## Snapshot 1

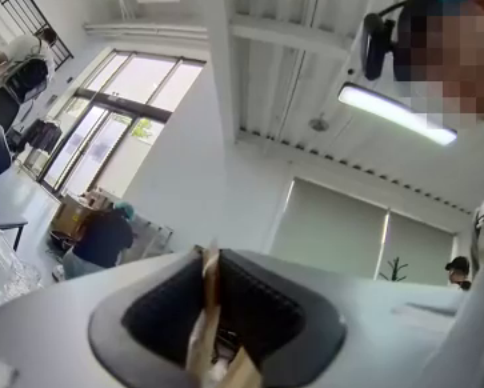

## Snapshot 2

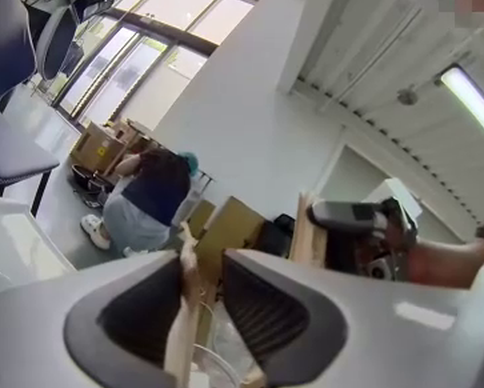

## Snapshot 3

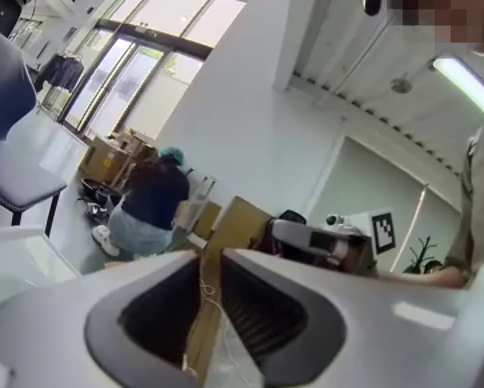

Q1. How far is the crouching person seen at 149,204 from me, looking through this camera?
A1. about 1.08m

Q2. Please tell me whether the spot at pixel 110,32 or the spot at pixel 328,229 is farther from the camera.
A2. the spot at pixel 110,32

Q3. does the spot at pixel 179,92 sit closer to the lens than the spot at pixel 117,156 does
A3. no

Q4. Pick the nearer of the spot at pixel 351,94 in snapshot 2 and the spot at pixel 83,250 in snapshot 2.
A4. the spot at pixel 83,250 in snapshot 2

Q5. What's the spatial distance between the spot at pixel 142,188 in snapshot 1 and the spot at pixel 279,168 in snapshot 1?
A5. about 2.21m

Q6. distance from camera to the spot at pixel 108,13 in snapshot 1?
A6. about 3.70m

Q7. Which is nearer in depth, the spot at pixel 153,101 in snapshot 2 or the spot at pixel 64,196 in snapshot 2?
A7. the spot at pixel 64,196 in snapshot 2

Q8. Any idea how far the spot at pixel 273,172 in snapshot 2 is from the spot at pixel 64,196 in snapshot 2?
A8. about 2.32m

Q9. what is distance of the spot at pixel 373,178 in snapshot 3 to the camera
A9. about 2.84m

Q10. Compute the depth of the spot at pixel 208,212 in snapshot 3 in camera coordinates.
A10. about 2.64m

